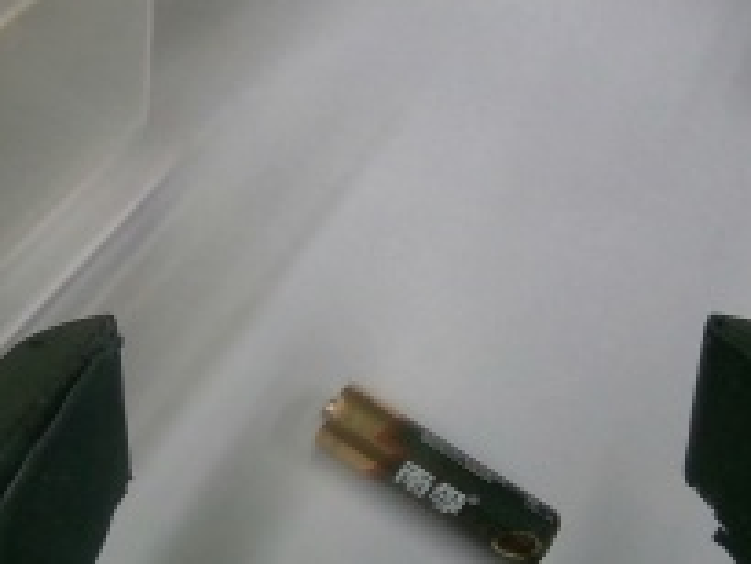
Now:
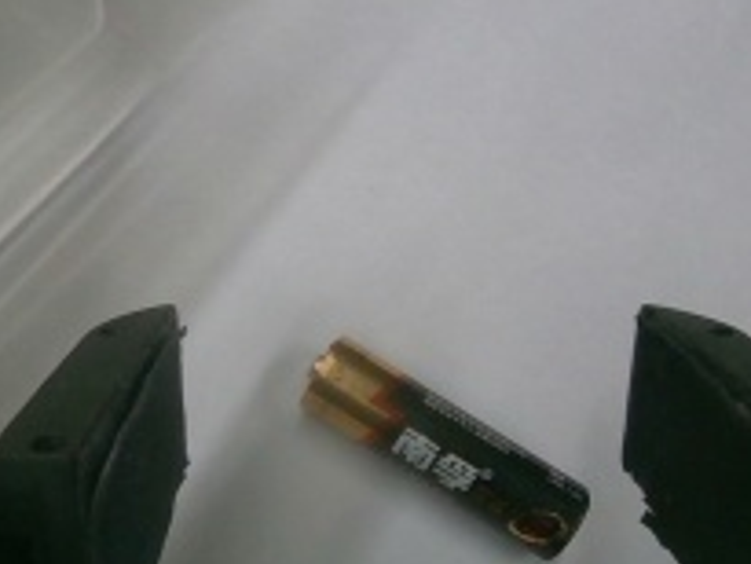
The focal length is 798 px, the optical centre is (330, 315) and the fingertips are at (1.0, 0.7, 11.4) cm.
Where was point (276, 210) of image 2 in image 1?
[290, 269]
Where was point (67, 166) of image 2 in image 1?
[108, 230]
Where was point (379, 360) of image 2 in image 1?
[382, 403]
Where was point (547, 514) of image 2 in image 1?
[524, 534]
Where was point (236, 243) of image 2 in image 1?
[255, 299]
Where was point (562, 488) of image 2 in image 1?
[536, 512]
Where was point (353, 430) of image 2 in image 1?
[360, 463]
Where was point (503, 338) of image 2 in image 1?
[487, 382]
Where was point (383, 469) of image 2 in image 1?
[385, 498]
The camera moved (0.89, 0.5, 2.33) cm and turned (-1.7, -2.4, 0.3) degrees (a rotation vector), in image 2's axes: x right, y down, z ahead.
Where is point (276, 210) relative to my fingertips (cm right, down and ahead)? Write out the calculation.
Match in image 1: (290, 269)
Lens distortion: small
Corrected for the turn = (290, 269) rotated by (1.7, 2.4, -0.3) degrees = (323, 245)
Parallax in x = 323 - 276 = 47 px
Pixels from centre = 323 - 330 = -7 px
Depth = (focal length * move right - pixels from centre * move ahead) / parallax = (798 * 0.89 - (-7) * 2.33) / 47 = (710.22 - (-16.31)) / 47 = 726.53 / 47 = 15.5 cm
Right of the camera = (x - centre x) * depth / focal length = (276 - 330) * 15.5 / 798 = -1.0 cm
Down from the camera = (y - centre y) * depth / focal length = (210 - 315) * 15.5 / 798 = -2.0 cm
Offset = (right, down, depth) - fingertips = (-1.0, -2.0, 15.5) - (1.0, 0.7, 11.4) = (-2.0, -2.7, 4.1) cm
If I closed now, would that point be between the fingertips? no
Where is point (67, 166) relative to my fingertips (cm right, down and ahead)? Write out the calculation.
Match in image 1: (108, 230)
Lens distortion: small
Corrected for the turn = (108, 230) rotated by (1.7, 2.4, -0.3) degrees = (142, 208)
Parallax in x = 142 - 67 = 75 px
Pixels from centre = 142 - 330 = -188 px
Depth = (focal length * move right - pixels from centre * move ahead) / parallax = (798 * 0.89 - (-188) * 2.33) / 75 = (710.22 - (-438.04)) / 75 = 1148.26 / 75 = 15.3 cm
Right of the camera = (x - centre x) * depth / focal length = (67 - 330) * 15.3 / 798 = -5.0 cm
Down from the camera = (y - centre y) * depth / focal length = (166 - 315) * 15.3 / 798 = -2.9 cm
Offset = (right, down, depth) - fingertips = (-5.0, -2.9, 15.3) - (1.0, 0.7, 11.4) = (-6.0, -3.6, 3.9) cm
If I closed now, would that point be between the fingertips? no
